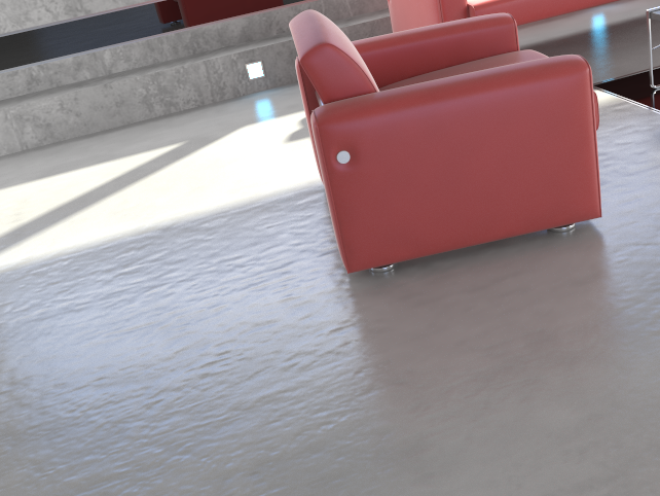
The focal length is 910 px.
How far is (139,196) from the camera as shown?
4.95m

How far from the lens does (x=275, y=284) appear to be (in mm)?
3626

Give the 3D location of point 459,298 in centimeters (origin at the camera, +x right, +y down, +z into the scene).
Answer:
(46, 18, 322)

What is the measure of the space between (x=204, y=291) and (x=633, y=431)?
189cm

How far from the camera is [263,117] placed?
233 inches

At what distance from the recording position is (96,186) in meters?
5.25

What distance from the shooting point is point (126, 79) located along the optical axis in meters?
6.32

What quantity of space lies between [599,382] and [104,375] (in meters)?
1.69

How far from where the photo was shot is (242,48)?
21.5 feet

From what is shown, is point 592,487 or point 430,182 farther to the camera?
point 430,182

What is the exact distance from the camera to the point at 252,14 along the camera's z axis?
6.70m

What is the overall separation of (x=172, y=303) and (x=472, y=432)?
1.57 m

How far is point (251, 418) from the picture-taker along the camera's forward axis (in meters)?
2.80

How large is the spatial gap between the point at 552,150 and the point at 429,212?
1.68ft

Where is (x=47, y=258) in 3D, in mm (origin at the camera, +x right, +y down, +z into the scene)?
(-1319, 51, 4367)

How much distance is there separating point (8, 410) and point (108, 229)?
155cm

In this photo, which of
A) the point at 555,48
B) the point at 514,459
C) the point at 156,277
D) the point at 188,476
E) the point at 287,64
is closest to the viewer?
the point at 514,459

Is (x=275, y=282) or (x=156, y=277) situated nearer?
(x=275, y=282)

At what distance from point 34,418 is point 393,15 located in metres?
4.07

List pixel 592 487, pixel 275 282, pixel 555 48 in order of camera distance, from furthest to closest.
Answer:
1. pixel 555 48
2. pixel 275 282
3. pixel 592 487

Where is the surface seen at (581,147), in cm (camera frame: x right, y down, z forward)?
(94, -37, 335)

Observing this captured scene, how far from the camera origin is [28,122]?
6252mm
